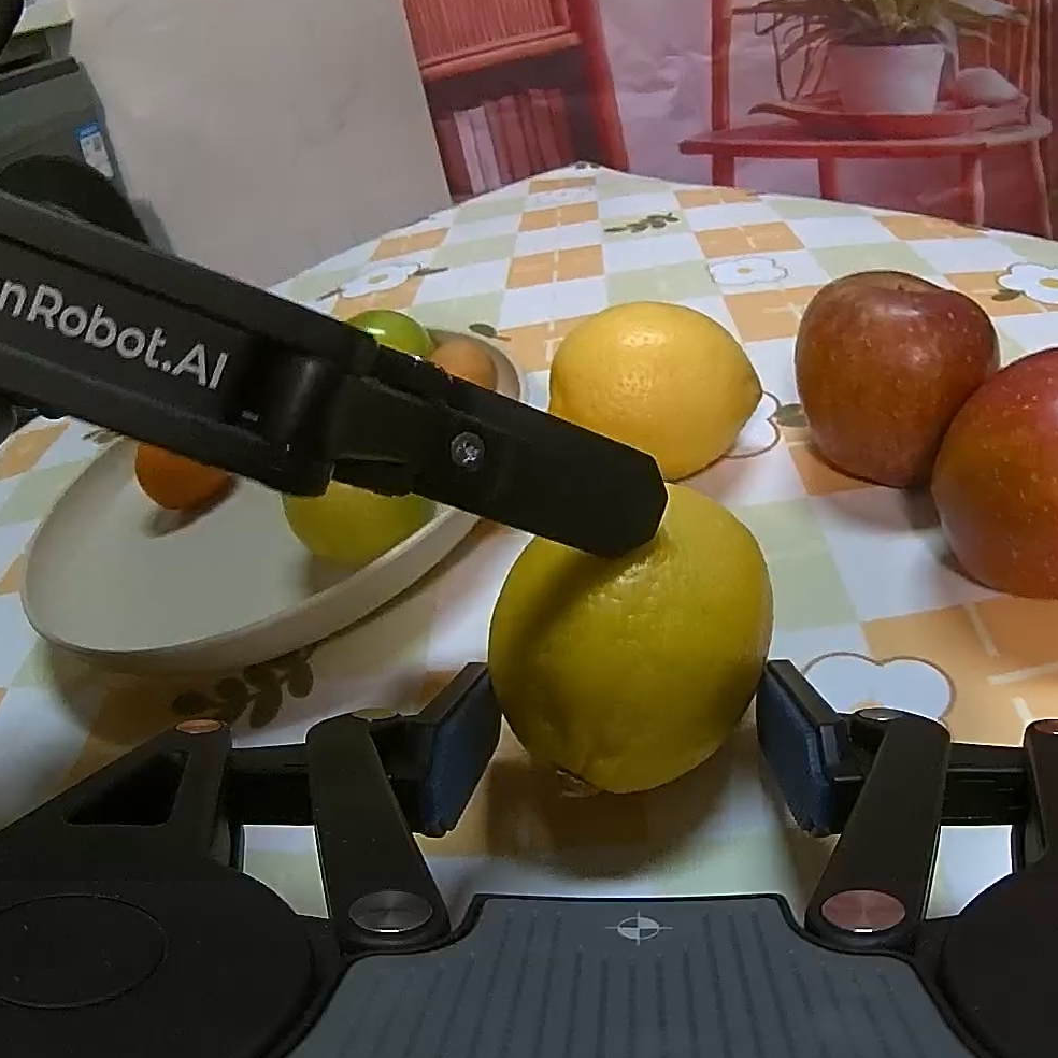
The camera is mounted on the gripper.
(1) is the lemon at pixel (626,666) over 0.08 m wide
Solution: No.
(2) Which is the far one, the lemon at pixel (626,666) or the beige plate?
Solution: That would be the beige plate.
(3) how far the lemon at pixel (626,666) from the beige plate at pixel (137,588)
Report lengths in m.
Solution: approx 0.214 m
